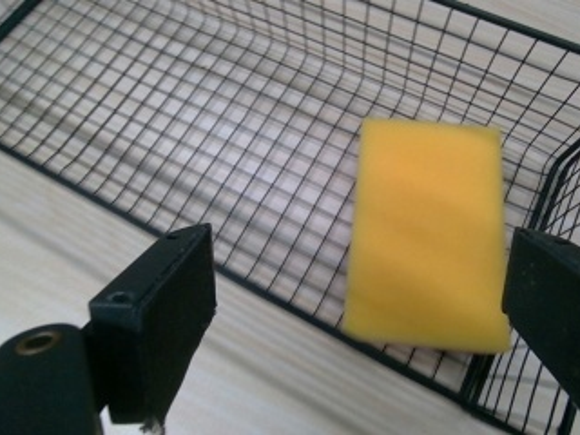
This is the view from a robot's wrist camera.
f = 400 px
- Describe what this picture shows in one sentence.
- A yellow sponge-like block sits in a black wire mesh basket on a pale surface, with dark gripper fingers at the edges of the view.
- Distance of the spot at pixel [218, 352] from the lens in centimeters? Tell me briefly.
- Along the camera's viewing axis, the spot at pixel [218, 352] is 19.9 cm out.
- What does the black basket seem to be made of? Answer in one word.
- Metal
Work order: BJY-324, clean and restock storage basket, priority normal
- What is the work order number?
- BJY-324
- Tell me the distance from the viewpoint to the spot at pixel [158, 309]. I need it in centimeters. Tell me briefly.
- In this image, the depth of the spot at pixel [158, 309] is roughly 6.9 cm.
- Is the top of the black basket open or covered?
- Open
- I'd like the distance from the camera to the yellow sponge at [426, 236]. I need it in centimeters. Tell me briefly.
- In this image, the depth of the yellow sponge at [426, 236] is roughly 17.2 cm.
